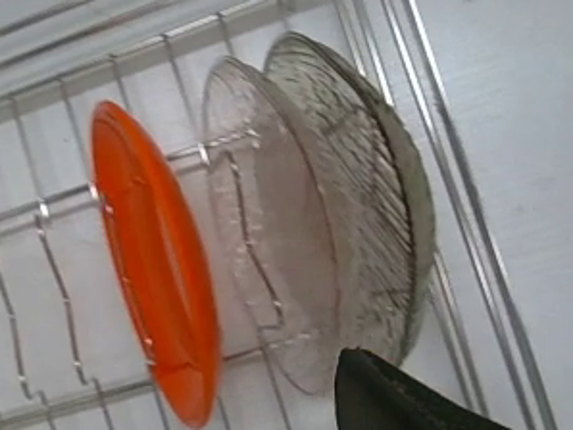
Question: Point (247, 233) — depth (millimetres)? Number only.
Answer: 394

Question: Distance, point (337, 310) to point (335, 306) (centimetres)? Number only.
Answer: 0.5

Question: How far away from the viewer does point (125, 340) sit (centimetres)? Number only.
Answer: 41.0

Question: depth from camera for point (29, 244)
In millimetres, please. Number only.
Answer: 412

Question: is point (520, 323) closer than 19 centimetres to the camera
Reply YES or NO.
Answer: NO.

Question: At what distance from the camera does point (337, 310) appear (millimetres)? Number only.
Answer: 313

